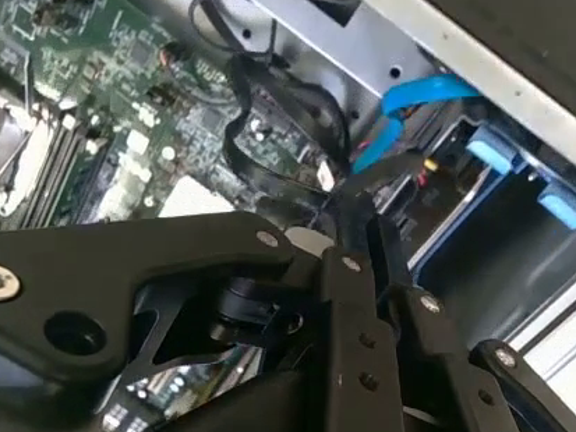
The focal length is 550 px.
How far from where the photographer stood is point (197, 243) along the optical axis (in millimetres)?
102

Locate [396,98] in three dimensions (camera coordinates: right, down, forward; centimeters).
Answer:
(3.7, -4.0, 18.6)

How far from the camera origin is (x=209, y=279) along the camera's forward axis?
0.336 feet

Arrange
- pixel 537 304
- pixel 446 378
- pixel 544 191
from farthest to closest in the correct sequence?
pixel 537 304, pixel 544 191, pixel 446 378

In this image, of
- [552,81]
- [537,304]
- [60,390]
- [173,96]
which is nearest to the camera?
[60,390]

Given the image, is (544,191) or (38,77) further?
(38,77)

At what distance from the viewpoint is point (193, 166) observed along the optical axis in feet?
1.231

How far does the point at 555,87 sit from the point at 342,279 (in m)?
0.100

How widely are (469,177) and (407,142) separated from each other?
37 mm

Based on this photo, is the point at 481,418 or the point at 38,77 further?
the point at 38,77

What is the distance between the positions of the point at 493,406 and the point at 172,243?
0.201 feet

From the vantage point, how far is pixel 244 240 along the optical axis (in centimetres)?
10.9

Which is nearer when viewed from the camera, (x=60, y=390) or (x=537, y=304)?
(x=60, y=390)

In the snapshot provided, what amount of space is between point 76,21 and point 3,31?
55 mm

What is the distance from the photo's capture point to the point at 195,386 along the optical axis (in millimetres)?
433

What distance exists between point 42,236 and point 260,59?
273 mm

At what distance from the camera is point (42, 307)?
0.074 meters

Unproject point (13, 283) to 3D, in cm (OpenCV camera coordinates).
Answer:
(-3.6, 0.9, 7.5)

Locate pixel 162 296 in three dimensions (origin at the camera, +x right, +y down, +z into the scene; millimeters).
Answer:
(-21, 14, 95)

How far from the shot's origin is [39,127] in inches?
15.61

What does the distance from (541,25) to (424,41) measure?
0.111 feet

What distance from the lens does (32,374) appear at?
67 mm

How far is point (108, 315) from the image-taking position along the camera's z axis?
0.253 ft
